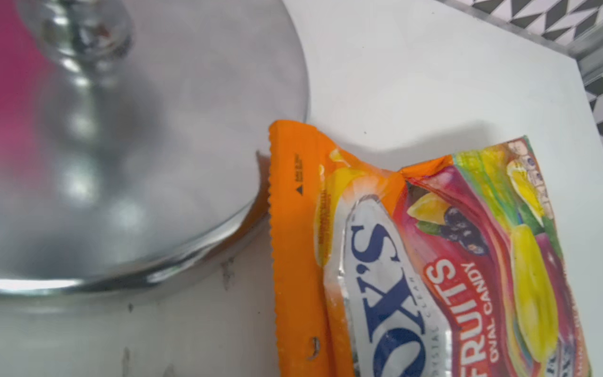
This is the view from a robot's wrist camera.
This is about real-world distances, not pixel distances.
range the spot at (589, 295) to the spot at (472, 219): 15.3 centimetres
range the spot at (82, 228) to the spot at (328, 303): 7.5 centimetres
range the spot at (38, 105) to the spot at (548, 359): 20.8 centimetres
the spot at (548, 359) compared to the spot at (82, 228), nearer: the spot at (82, 228)
the spot at (38, 105) range from camera: 9.1 centimetres
sensor-to-spot at (472, 219) distance: 14.5 centimetres
the spot at (589, 295) camera range: 21.6 centimetres
the spot at (328, 303) z-depth: 10.3 centimetres
